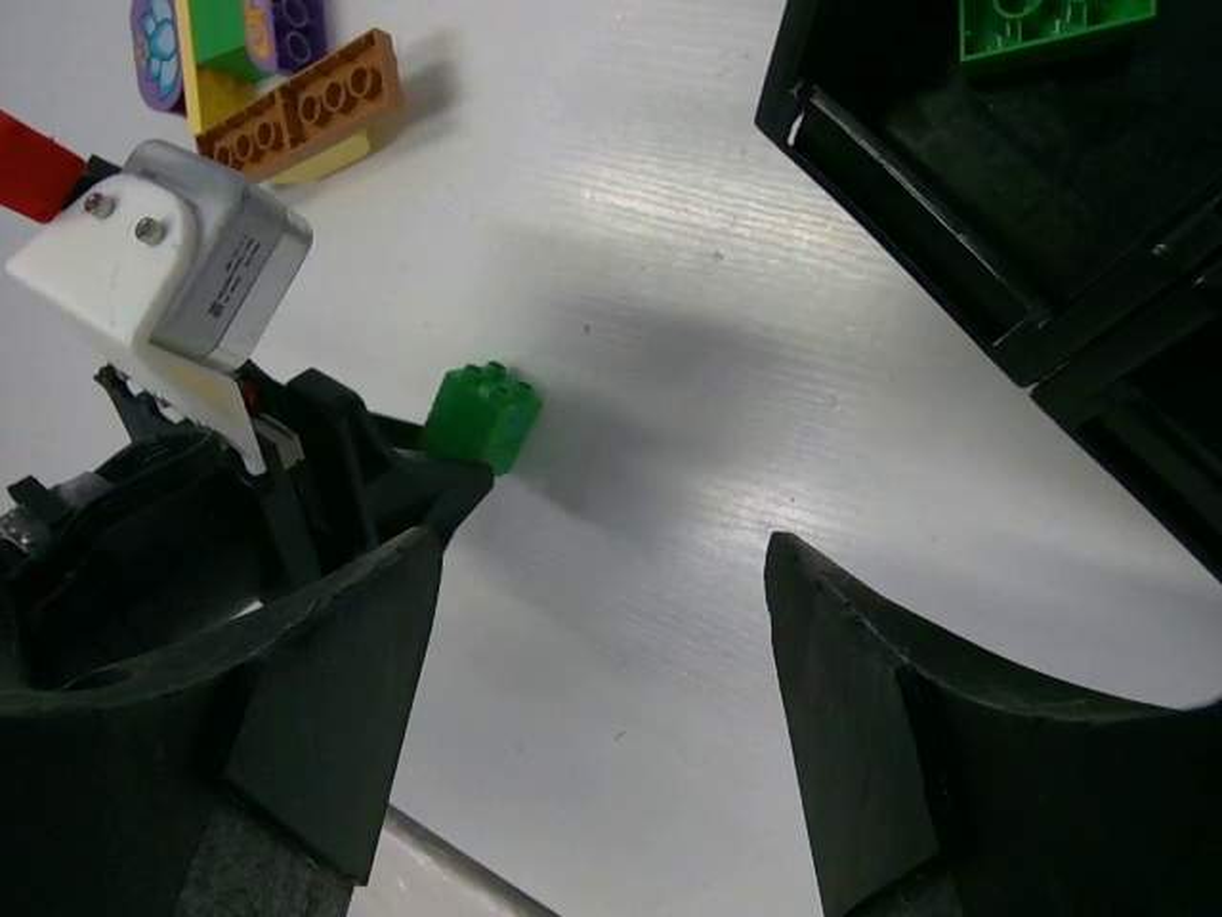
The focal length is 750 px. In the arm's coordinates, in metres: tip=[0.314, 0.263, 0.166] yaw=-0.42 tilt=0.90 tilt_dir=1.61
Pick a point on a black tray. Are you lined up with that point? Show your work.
Black tray: at (917, 230)
Where the gripper would land if it went straight down: (807, 471)
Offset right in the image ≈ 0.041 m
Offset up in the image ≈ 0.077 m
Image right, in the arm's axes = (cos(yaw), sin(yaw)) = (cos(-0.42), sin(-0.42)) = (0.913, -0.408)
Image up, in the arm's axes = (-sin(yaw), cos(yaw)) = (0.408, 0.913)
Move = offset right * image right + offset up * image up = 0.041 * (0.913, -0.408) + 0.077 * (0.408, 0.913) = (0.069, 0.054) m
Goal = tip + move = (0.314, 0.263) + (0.069, 0.054) = (0.383, 0.317) m
Distance to move = sqrt(0.069^2 + 0.054^2) = 0.088 m
Lined up (within 0.02 m)? 0.088 >= 0.02, so no
